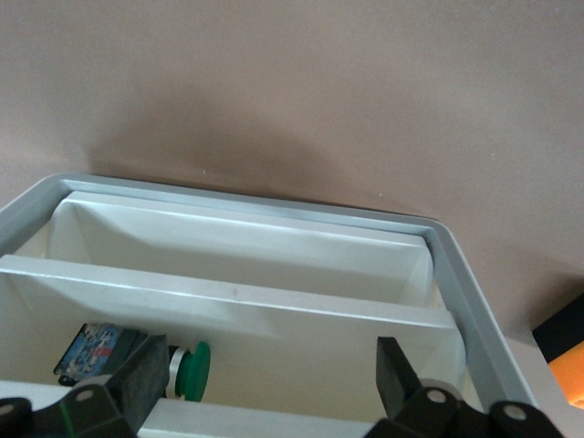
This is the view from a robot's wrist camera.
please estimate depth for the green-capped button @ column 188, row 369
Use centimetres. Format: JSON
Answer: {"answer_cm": 19.9}
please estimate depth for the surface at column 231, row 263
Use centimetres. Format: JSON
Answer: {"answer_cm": 26.3}
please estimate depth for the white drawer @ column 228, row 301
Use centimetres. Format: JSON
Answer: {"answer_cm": 18.7}
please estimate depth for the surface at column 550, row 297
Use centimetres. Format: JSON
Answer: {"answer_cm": 28.8}
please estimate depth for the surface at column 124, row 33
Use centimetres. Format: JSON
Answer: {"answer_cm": 20.2}
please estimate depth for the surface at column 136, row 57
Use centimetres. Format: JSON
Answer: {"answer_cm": 20.9}
